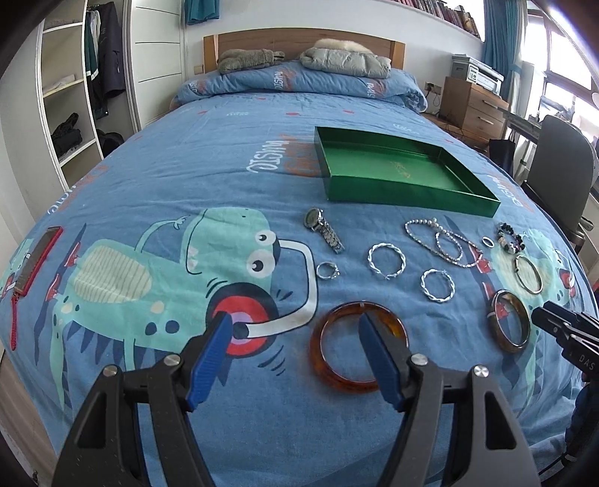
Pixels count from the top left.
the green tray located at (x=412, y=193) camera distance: 262mm
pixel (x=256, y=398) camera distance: 136mm
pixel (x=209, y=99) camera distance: 1020mm
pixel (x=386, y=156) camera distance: 392mm
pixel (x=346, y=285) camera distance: 201mm
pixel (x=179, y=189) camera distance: 300mm
